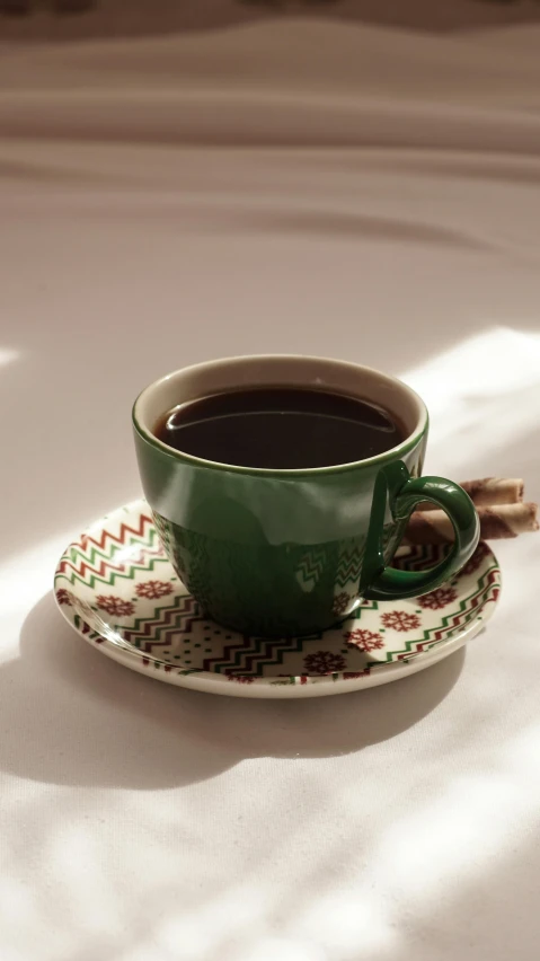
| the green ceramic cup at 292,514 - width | 87 mm |
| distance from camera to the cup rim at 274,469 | 498 mm |
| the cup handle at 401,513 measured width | 33 mm |
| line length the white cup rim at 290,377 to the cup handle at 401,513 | 79 mm |
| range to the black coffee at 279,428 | 552 mm |
